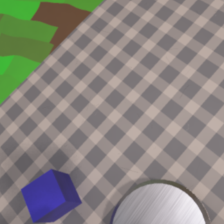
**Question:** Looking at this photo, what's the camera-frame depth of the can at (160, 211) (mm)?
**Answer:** around 223 millimetres

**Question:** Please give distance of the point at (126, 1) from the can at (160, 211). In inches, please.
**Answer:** around 10.3 inches

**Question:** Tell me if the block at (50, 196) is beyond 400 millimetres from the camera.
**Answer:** nope

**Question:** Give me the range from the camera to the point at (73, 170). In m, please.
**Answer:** around 0.301 metres

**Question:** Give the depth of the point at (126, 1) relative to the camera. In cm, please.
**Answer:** around 35.9 centimetres

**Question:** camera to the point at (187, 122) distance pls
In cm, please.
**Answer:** around 27.6 centimetres

